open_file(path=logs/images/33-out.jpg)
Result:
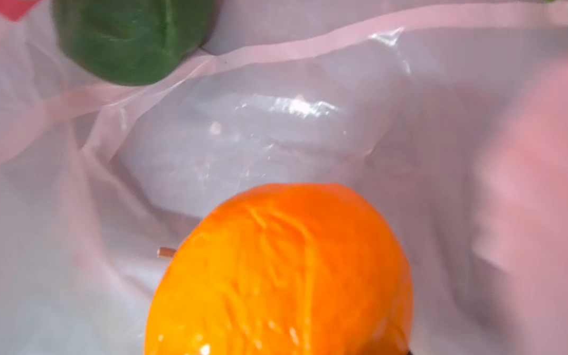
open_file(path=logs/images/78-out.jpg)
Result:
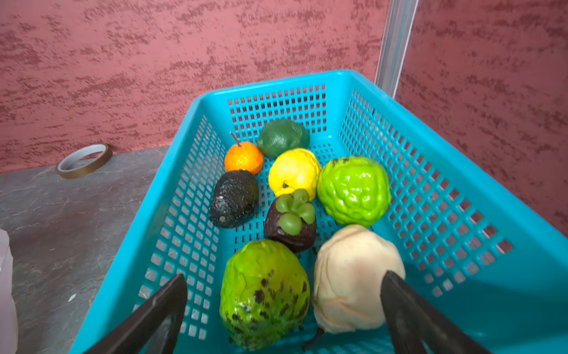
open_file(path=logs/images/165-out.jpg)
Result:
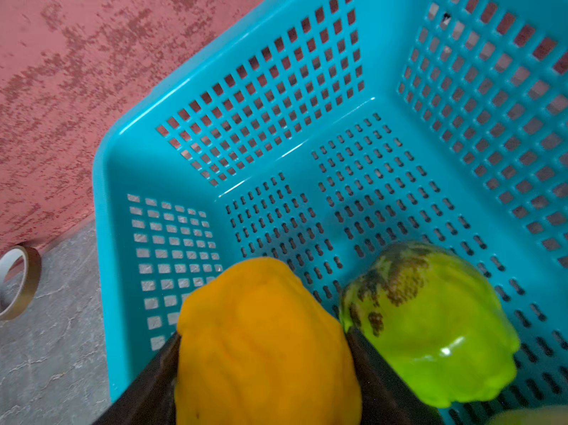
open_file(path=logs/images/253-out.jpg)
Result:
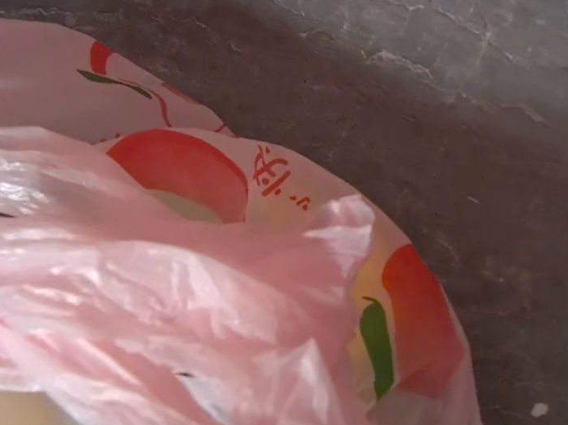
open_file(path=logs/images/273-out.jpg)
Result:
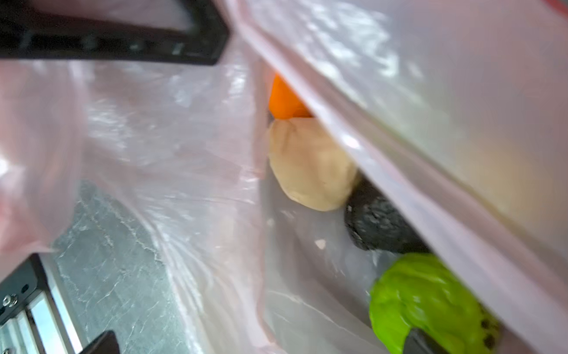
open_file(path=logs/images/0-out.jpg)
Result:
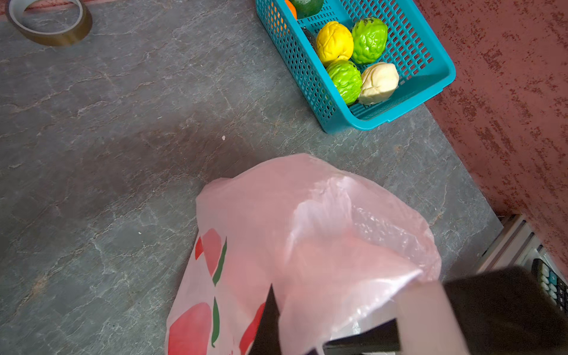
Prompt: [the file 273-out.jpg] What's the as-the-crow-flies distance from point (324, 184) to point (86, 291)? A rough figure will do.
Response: about 27 cm

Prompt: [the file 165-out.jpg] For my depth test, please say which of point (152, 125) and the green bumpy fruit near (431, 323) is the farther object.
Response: point (152, 125)

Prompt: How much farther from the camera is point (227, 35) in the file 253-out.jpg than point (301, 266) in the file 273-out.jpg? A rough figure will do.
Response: 9 cm

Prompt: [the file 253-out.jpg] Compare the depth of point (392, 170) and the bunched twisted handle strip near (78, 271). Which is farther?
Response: point (392, 170)

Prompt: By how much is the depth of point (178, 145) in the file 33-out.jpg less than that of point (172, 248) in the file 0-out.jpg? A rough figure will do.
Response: 8 cm

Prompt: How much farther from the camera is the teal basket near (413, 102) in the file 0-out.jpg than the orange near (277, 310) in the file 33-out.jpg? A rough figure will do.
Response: 25 cm

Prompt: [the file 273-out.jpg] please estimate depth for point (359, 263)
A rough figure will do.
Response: about 25 cm

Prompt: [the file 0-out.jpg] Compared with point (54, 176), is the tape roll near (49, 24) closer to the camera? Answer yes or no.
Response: no

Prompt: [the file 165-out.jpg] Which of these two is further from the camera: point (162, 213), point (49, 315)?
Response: point (49, 315)

